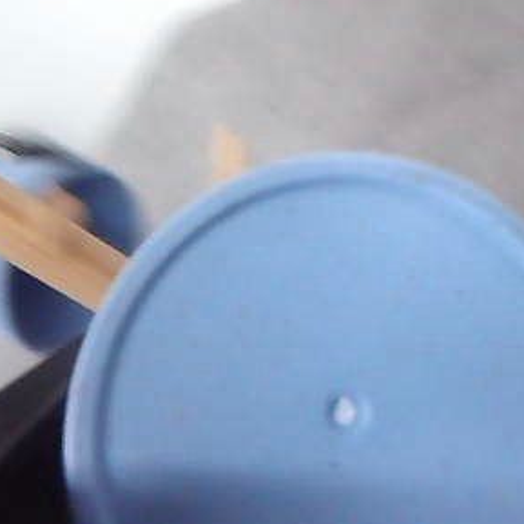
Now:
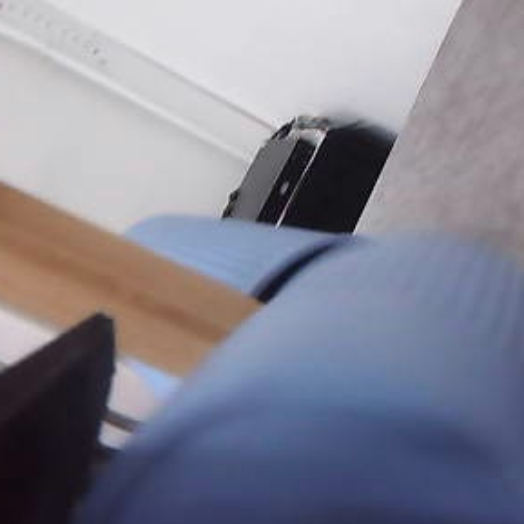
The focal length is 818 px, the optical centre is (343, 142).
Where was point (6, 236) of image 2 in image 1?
out of view
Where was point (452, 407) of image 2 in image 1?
moved
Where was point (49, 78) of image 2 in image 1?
out of view
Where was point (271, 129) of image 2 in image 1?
out of view
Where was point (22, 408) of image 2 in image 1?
on the gripper
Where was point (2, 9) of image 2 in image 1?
out of view
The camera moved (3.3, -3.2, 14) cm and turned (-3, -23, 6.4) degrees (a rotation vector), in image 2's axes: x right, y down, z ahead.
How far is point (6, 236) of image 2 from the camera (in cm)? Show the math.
In image 1: out of view, so can't triangulate
Depth by eye ≈ 17.9 cm
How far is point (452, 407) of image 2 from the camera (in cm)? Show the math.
In image 1: it moved, so can't triangulate
Depth by eye ≈ 10.7 cm
